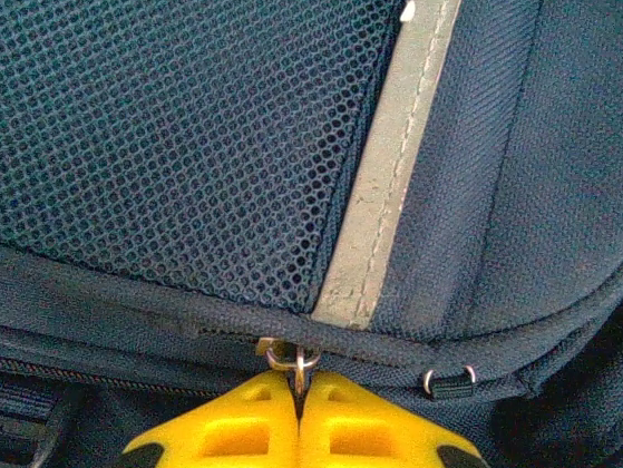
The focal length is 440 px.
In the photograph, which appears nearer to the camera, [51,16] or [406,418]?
[406,418]

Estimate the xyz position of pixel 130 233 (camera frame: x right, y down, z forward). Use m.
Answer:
(-0.040, 0.000, 0.095)

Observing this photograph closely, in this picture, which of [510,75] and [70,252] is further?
[510,75]

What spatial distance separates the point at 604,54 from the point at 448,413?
10.6cm

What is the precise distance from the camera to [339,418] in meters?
0.072

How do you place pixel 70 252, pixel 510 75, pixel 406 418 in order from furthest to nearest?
pixel 510 75 → pixel 70 252 → pixel 406 418

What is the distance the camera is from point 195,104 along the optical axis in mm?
101

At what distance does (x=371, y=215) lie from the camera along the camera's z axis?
0.290ft

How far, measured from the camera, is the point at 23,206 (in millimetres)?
93

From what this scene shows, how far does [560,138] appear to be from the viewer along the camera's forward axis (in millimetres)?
120

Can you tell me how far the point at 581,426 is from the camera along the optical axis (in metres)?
0.111

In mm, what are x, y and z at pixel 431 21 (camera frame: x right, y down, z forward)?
(28, -49, 103)

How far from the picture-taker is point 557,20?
0.121 meters

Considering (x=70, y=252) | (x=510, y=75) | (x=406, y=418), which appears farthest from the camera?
(x=510, y=75)

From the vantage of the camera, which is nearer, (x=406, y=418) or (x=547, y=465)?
(x=406, y=418)

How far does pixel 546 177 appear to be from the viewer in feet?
0.388

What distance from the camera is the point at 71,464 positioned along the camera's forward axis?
0.107m

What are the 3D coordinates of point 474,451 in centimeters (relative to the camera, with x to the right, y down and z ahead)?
(2.4, 3.2, 6.4)

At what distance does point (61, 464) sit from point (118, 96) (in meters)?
0.092

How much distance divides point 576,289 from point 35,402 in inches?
5.49

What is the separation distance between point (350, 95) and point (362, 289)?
0.046 meters
